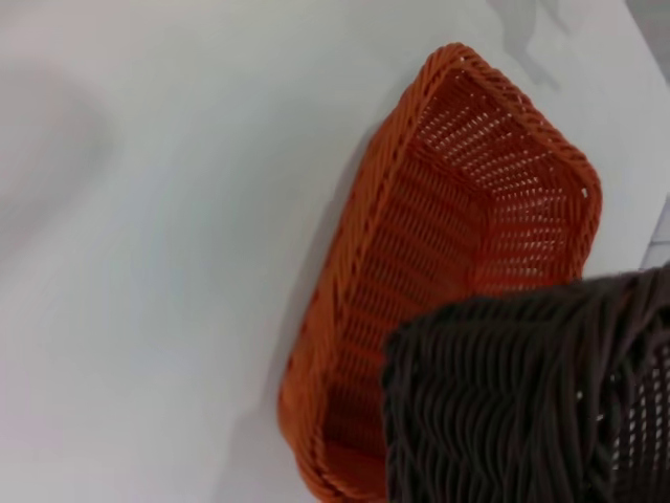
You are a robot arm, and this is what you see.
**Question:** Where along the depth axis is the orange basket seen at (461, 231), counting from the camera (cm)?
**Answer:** 52.1 centimeters

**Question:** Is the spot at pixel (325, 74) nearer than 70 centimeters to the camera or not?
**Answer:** yep

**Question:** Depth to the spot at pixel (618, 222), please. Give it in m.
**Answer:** 0.665 meters

